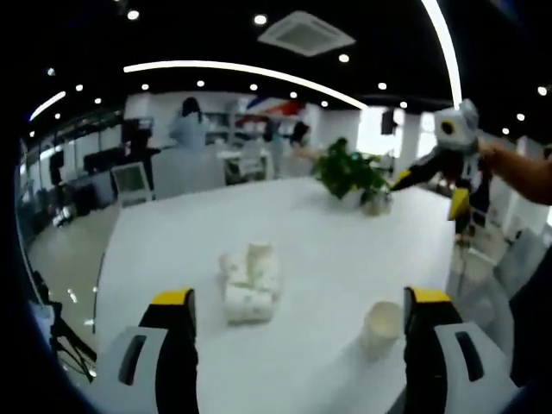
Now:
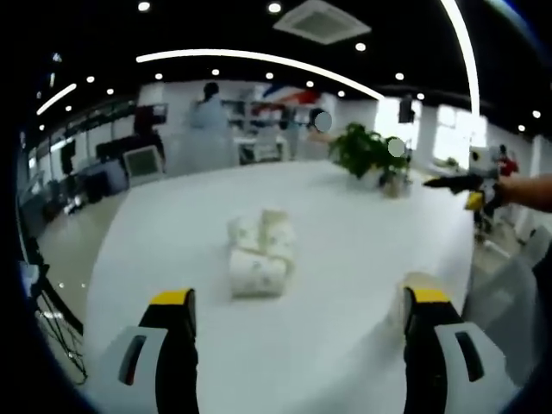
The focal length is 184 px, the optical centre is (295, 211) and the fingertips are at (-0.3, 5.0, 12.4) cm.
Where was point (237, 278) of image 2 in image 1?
[231, 309]
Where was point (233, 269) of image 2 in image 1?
[227, 302]
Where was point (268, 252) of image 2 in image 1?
[257, 285]
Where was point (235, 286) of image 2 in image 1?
[229, 315]
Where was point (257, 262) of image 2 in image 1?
[247, 295]
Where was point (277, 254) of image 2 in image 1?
[264, 286]
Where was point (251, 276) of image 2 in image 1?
[243, 307]
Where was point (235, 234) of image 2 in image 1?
[227, 269]
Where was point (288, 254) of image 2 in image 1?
[274, 286]
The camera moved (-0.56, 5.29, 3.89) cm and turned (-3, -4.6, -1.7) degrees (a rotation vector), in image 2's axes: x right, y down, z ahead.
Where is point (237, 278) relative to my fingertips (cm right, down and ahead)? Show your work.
Same point in image 1: (231, 309)
Lens distortion: too large to triangulate
Depth ≈ 24.6 cm
Right of the camera ≈ -8.4 cm
Down from the camera ≈ 9.6 cm
Offset = (right, down, depth) - fingertips = (-8.4, 9.6, 24.6) - (-0.3, 5.0, 12.4) = (-8.1, 4.6, 12.2) cm
Between the fingers? no
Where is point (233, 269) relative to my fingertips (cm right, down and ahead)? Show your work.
Same point in image 1: (227, 302)
Lens distortion: too large to triangulate
Depth ≈ 24.7 cm
Right of the camera ≈ -9.0 cm
Down from the camera ≈ 8.4 cm
Offset = (right, down, depth) - fingertips = (-9.0, 8.4, 24.7) - (-0.3, 5.0, 12.4) = (-8.7, 3.4, 12.3) cm
Between the fingers? no
